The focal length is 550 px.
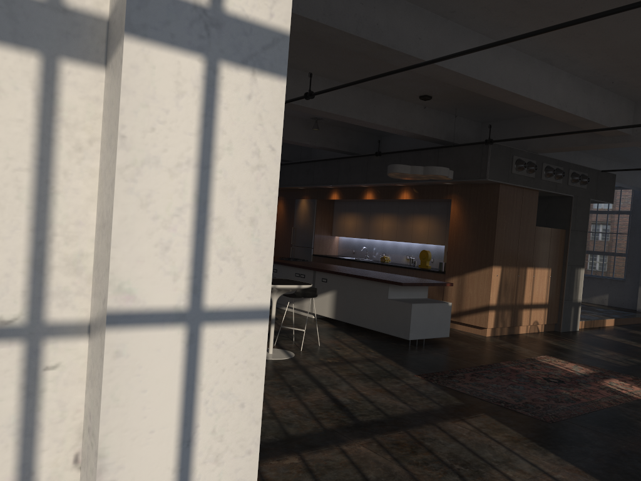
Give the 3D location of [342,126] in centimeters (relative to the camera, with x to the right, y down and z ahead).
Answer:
(-5, -277, 1221)

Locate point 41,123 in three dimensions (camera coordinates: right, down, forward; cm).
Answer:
(-66, -28, 121)

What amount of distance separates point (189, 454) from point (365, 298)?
7.86 meters

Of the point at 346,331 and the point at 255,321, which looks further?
the point at 346,331

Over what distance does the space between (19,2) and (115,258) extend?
0.57m

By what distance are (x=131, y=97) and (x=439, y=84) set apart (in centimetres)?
771

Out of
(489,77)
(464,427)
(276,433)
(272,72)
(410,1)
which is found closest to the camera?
(272,72)

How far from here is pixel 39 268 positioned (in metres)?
1.23

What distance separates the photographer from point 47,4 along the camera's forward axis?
1199 millimetres

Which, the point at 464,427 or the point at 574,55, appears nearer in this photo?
the point at 464,427

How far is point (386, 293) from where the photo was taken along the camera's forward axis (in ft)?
28.7

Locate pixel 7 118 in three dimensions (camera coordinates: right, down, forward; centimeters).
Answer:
(-71, -28, 117)

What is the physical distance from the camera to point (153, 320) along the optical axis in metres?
1.26

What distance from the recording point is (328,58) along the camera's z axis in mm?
7490

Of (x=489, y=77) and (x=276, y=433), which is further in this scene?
(x=489, y=77)

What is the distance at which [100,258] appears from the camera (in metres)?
1.25

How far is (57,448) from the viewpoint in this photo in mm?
1278

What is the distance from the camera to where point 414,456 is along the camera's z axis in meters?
4.16

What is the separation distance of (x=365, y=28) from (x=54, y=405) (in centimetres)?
471

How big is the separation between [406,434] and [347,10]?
3.78m

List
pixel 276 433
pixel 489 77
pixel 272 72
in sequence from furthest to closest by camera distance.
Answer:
pixel 489 77
pixel 276 433
pixel 272 72

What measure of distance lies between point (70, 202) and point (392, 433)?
388 centimetres

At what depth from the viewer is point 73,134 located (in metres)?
1.25
